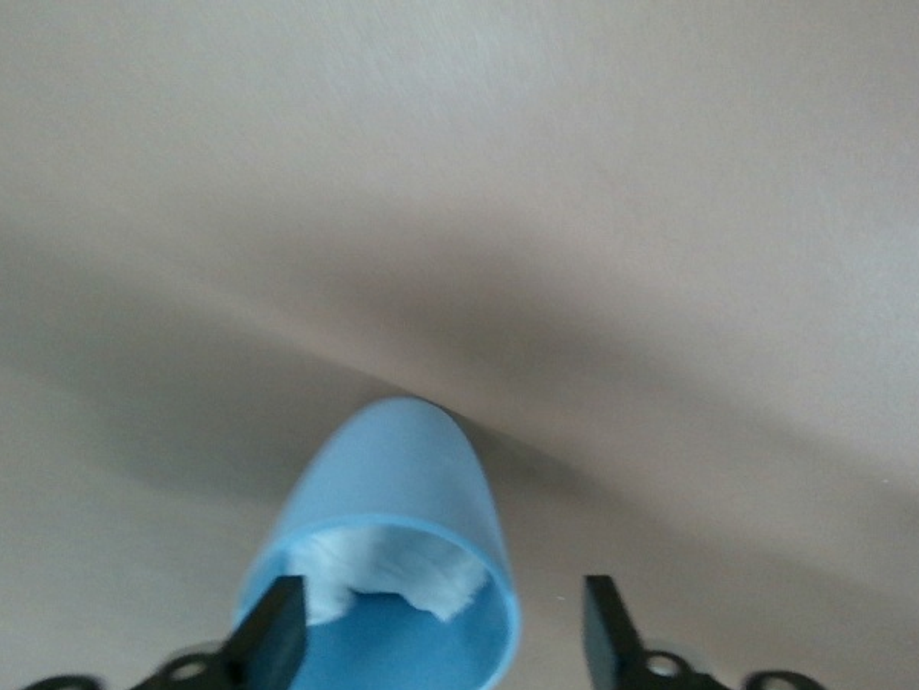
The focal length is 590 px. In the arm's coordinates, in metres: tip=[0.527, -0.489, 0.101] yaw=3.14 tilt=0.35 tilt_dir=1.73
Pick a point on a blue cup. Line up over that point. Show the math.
Blue cup: at (387, 666)
Spot straight below the gripper: (442, 430)
Offset right in the image ~ -0.020 m
Offset up in the image ~ -0.038 m
Image right, in the arm's axes = (cos(yaw), sin(yaw)) = (cos(3.14), sin(3.14)) = (-1.000, 0.002)
Image up, in the arm's axes = (-sin(yaw), cos(yaw)) = (-0.002, -1.000)
Move = offset right * image right + offset up * image up = -0.020 * (-1.000, 0.002) + (-0.038) * (-0.002, -1.000) = (0.020, 0.038) m
New position = tip + move = (0.527, -0.489) + (0.020, 0.038) = (0.547, -0.451) m
Length of the move = sqrt(0.020**2 + 0.038**2) = 0.043 m
Lined up already (within 0.02 m)? 0.043 >= 0.02, so no
